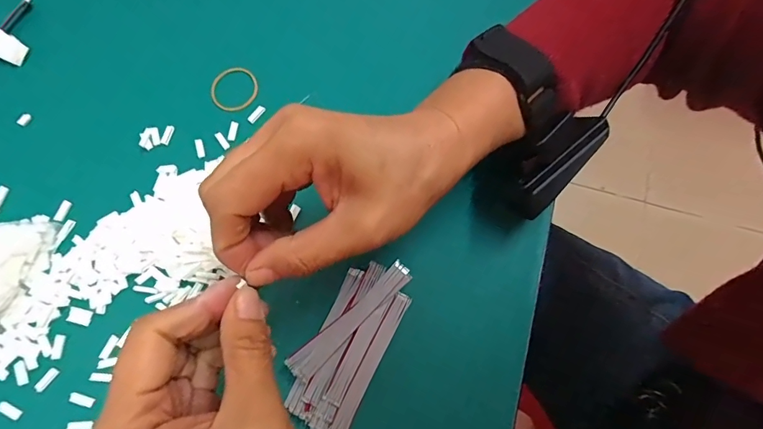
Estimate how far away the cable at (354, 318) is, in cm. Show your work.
Edges: (293, 375), (409, 270)
True size ≈ 9.3 cm
Size in pixels = √((409 − 293)² + (375 − 270)²) = 156 px
Focal length ≈ 420 px
Distance = focal length × true size ÷ size in pixels = 420 × 9.3 ÷ 156 = 25.0 cm
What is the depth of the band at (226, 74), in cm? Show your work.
Edges: (209, 89), (258, 89)
True size ≈ 3.6 cm
Size in pixels = 258 − 209 = 49 px
Distance = focal length × true size ÷ size in pixels = 420 × 3.6 ÷ 49 = 30.9 cm
